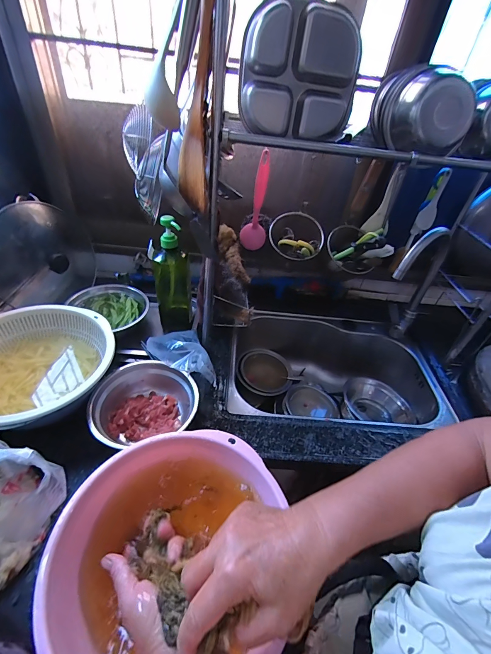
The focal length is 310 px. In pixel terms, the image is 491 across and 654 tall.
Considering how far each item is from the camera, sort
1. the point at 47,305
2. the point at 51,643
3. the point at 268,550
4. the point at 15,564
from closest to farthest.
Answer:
1. the point at 268,550
2. the point at 51,643
3. the point at 15,564
4. the point at 47,305

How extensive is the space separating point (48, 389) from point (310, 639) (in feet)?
1.769

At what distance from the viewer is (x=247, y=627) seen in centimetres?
24.0

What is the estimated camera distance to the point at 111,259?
34.49 inches

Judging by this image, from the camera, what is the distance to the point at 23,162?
703mm

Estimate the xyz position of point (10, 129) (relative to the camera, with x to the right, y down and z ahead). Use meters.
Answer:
(-0.507, -0.425, 0.668)

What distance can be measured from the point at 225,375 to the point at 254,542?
454mm

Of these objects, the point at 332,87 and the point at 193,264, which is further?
the point at 193,264

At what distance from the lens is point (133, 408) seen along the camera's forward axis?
0.591m

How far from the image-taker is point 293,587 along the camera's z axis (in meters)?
0.237

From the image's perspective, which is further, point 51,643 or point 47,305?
point 47,305

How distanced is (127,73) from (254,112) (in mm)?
769

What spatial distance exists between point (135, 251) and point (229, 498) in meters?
0.673

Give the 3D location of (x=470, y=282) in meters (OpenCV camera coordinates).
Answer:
(0.657, -0.129, 0.905)

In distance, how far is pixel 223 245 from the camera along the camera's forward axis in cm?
76.7

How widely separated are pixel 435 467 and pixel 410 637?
0.142 metres

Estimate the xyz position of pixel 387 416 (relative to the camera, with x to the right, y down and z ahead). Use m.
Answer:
(0.379, 0.240, 0.829)

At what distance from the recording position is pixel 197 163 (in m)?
0.440

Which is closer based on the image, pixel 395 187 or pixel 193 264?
pixel 395 187

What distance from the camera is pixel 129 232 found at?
84.6 cm

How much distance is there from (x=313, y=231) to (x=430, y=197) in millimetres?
282

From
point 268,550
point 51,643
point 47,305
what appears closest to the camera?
point 268,550

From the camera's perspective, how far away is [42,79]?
0.637m
